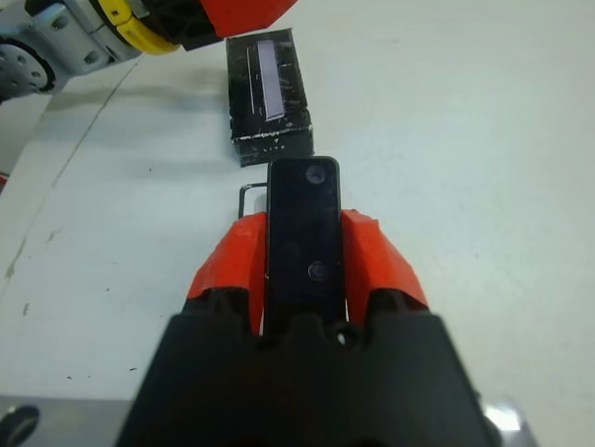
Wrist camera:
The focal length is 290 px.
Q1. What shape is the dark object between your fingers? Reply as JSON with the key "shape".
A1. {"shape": "rectangular"}

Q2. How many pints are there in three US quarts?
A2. There are six US pints in three US quarts.

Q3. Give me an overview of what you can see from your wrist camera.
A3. My gripper's red fingers are closed around a dark rectangular object above a pale, scuffed surface. Beyond it is a black box-shaped object with a grey strip on its top. Part of another robot arm, with grey, yellow and red parts, reaches in at the upper left.

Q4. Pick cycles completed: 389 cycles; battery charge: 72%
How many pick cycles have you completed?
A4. 389 cycles

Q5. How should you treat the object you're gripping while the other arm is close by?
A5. Hold it steady and avoid collisions.

Q6. Is the spot at (536, 417) or the point at (268, 94) the nearer one? Reply in plain English.
A6. Going with the spot at (536, 417).

